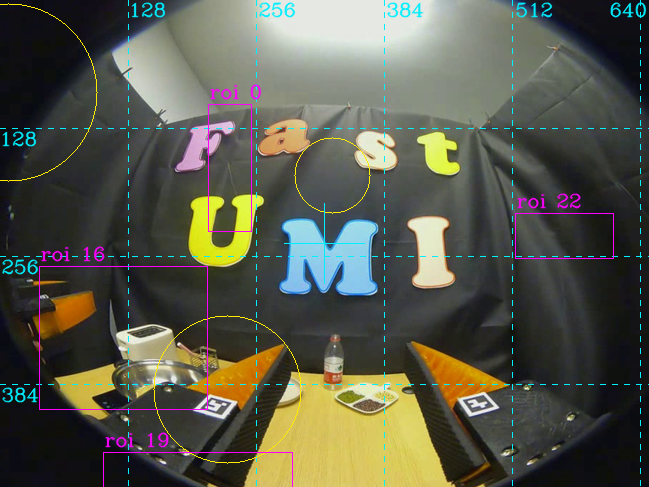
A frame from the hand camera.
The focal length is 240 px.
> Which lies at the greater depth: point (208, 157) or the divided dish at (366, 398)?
point (208, 157)
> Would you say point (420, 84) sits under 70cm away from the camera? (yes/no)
no
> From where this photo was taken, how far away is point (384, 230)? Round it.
approx. 81cm
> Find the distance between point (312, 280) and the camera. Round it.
approx. 81cm
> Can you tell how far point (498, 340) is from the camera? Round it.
approx. 60cm
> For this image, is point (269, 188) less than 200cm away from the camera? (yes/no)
yes
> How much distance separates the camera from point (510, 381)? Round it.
approx. 51cm
